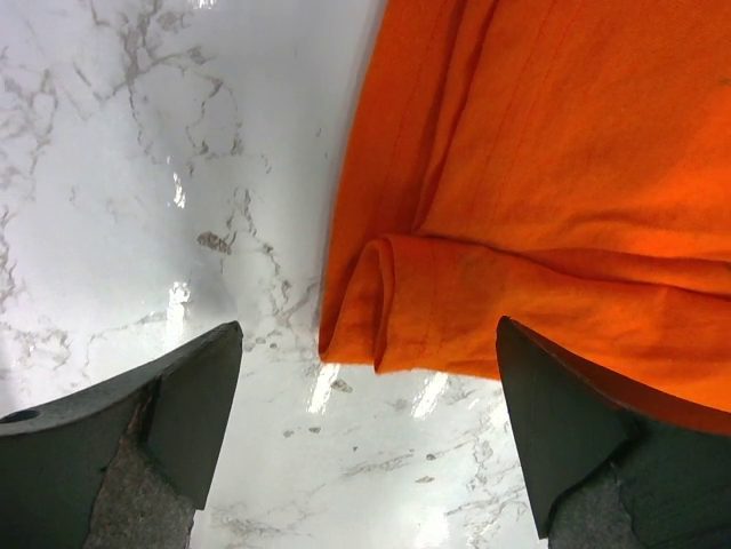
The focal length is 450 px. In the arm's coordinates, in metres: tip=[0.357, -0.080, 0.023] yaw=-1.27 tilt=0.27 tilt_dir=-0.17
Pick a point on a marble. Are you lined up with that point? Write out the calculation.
Marble: pixel (174, 130)
Where the gripper would land: (366, 327)
Offset right in the picture ≈ -0.048 m
Offset up in the picture ≈ 0.065 m
Picture right, in the arm's axes = (cos(yaw), sin(yaw)) = (cos(-1.27), sin(-1.27)) = (0.296, -0.955)
Picture up, in the arm's axes = (-sin(yaw), cos(yaw)) = (0.955, 0.296)
Move = offset right × picture right + offset up × picture up = -0.048 × (0.296, -0.955) + 0.065 × (0.955, 0.296) = (0.048, 0.065) m
New position = tip + move = (0.357, -0.080) + (0.048, 0.065) = (0.405, -0.015) m
Distance to move = √(0.048² + 0.065²) = 0.081 m
Lined up (within 0.02 m)? 0.081 ≥ 0.02, so no
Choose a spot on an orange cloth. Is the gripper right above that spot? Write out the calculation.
Orange cloth: pixel (537, 172)
Where the gripper would land: (366, 327)
Offset right in the picture ≈ 0.051 m
Offset up in the picture ≈ 0.051 m
Picture right, in the arm's axes = (cos(yaw), sin(yaw)) = (cos(-1.27), sin(-1.27)) = (0.296, -0.955)
Picture up, in the arm's axes = (-sin(yaw), cos(yaw)) = (0.955, 0.296)
Move = offset right × picture right + offset up × picture up = 0.051 × (0.296, -0.955) + 0.051 × (0.955, 0.296) = (0.064, -0.034) m
New position = tip + move = (0.357, -0.080) + (0.064, -0.034) = (0.421, -0.114) m
Distance to move = √(0.064² + (-0.034)²) = 0.072 m
Lined up (within 0.02 m)? 0.072 ≥ 0.02, so no
